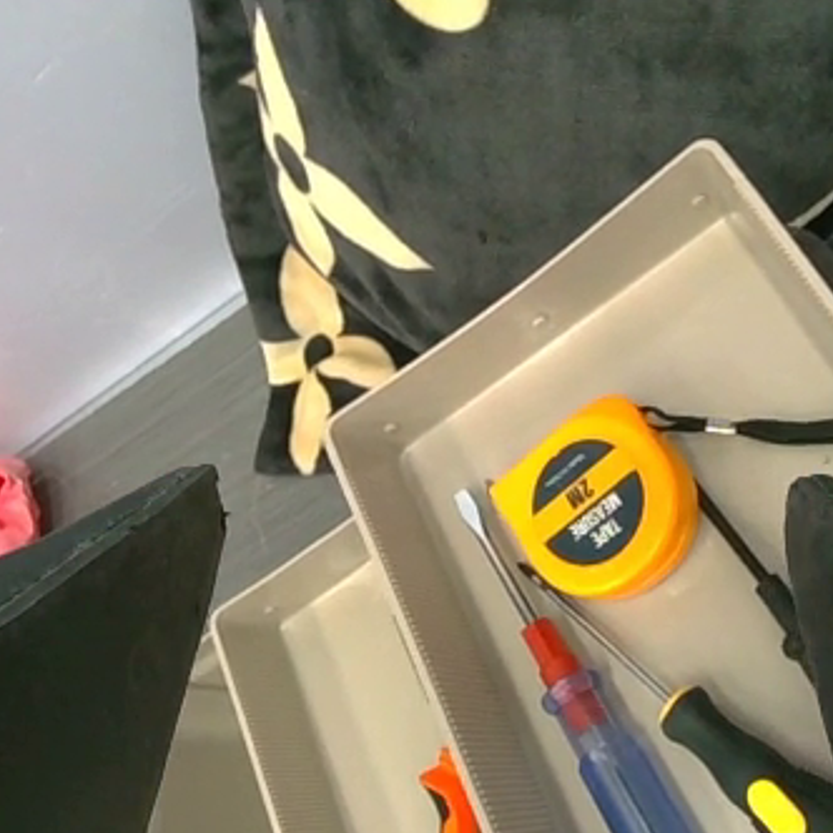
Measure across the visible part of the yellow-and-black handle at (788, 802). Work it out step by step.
Physical size ~ 2.2 cm
Edges: (758, 829), (818, 776)
Apparent size = sqrt((818 - 758)**2 + (829 - 776)**2) = 80 px
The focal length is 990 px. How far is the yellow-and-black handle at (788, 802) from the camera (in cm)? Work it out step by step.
Depth = focal length * physical size / apparent size = 990 * 2.2 / 80 = 27.2 cm
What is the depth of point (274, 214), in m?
0.610
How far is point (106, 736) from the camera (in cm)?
10.9
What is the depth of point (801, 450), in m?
0.313
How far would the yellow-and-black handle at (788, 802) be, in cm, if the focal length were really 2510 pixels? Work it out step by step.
Depth = focal length * physical size / apparent size = 2510 * 2.2 / 80 = 69.0 cm
